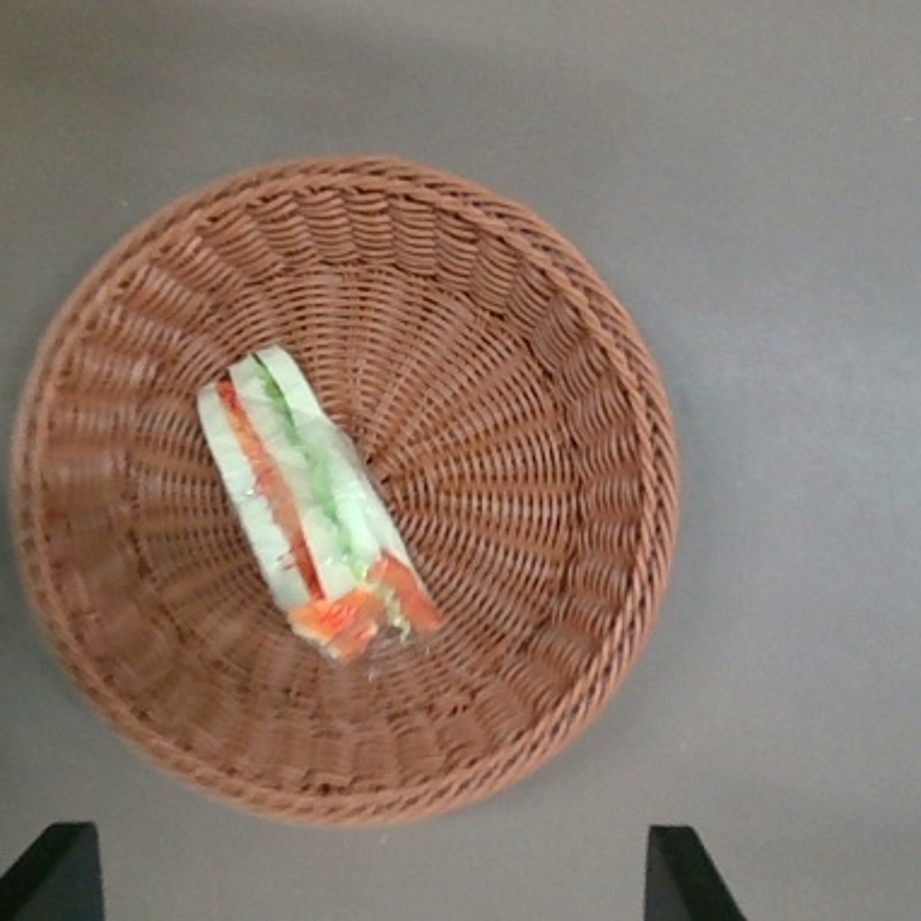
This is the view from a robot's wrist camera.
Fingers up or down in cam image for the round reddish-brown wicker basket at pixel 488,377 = up
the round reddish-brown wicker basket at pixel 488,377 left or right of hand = right
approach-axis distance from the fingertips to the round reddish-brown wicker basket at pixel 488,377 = 294 millimetres
